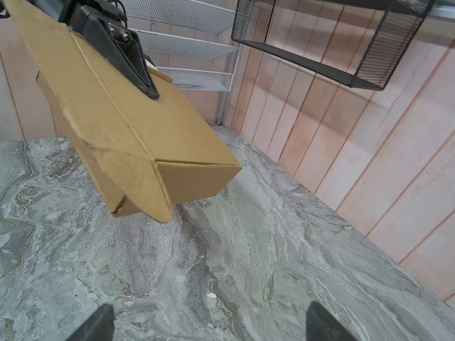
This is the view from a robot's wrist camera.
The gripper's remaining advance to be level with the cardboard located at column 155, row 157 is 88 millimeters.
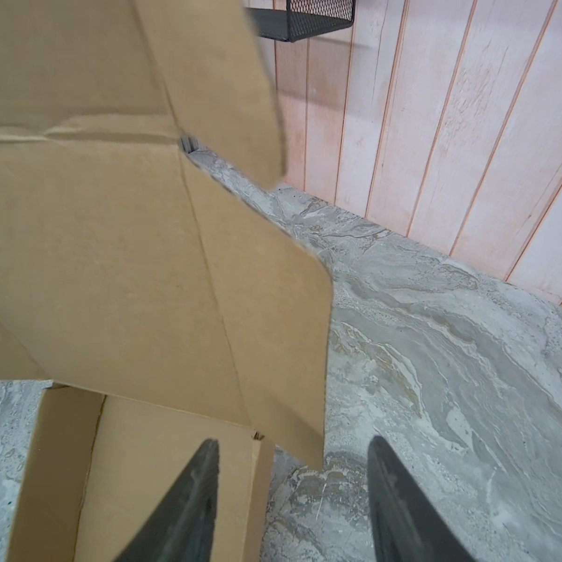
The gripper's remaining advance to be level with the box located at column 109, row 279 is 46 millimeters.
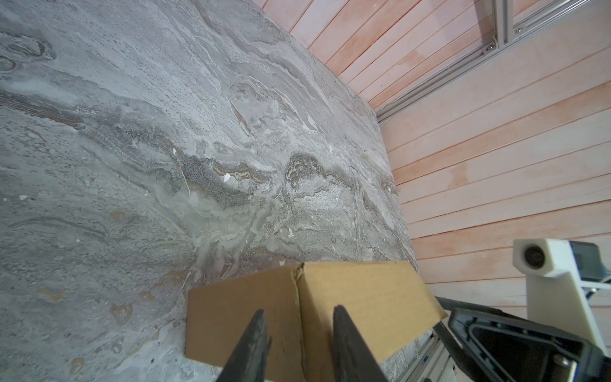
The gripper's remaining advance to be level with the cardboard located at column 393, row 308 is 40 millimeters.
